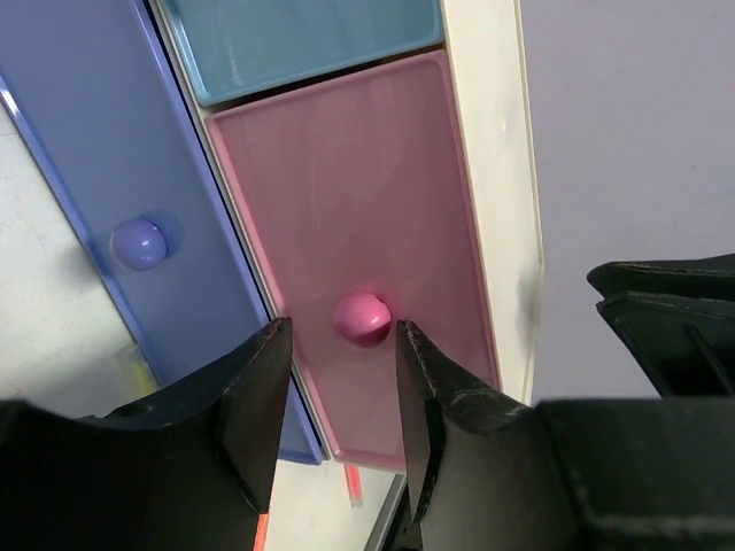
[INFO] the spot at pixel x=206, y=169 compared to the spot at pixel x=680, y=207, nearer: the spot at pixel x=206, y=169
[INFO] depth at the spot at pixel x=405, y=223: 0.13 m
[INFO] range the spot at pixel x=680, y=207 to the spot at pixel x=486, y=113: 0.41 m
[INFO] farther of the spot at pixel x=118, y=367 and the spot at pixel x=227, y=273: the spot at pixel x=118, y=367
[INFO] measured depth of the spot at pixel x=28, y=183: 0.17 m
